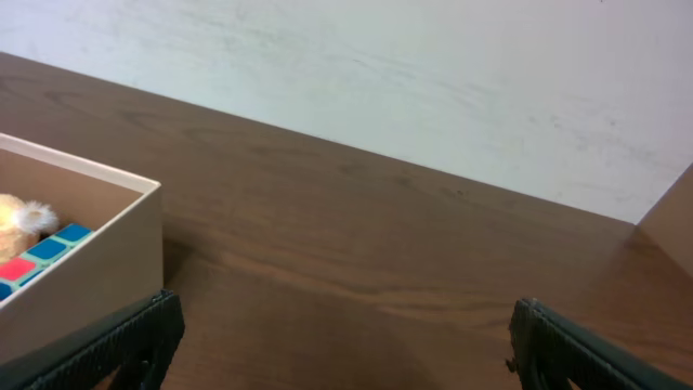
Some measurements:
Q: Where does the soft toy sit, left or right, with respect to the gripper?
A: left
Q: Along the gripper's pointing direction, how far is the fingertip plane from the soft toy? In cm, please.
A: around 12.8 cm
